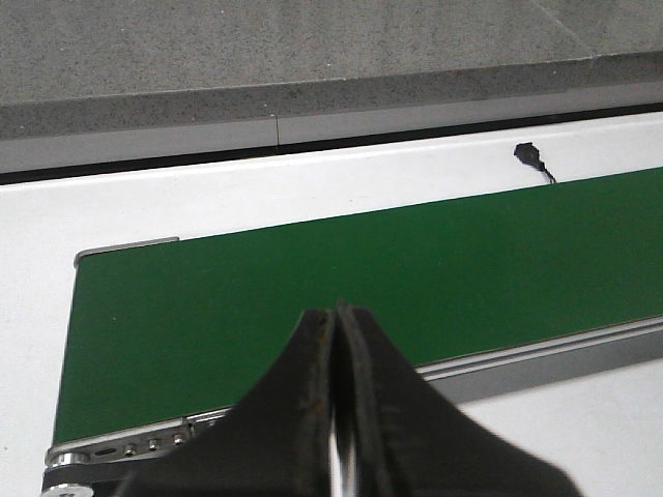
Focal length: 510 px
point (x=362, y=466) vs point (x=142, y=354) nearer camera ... point (x=362, y=466)
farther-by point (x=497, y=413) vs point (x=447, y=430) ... 320 mm
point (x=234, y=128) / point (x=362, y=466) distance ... 531 mm
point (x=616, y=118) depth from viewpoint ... 672 mm
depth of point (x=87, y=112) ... 517 mm
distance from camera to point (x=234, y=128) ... 570 mm
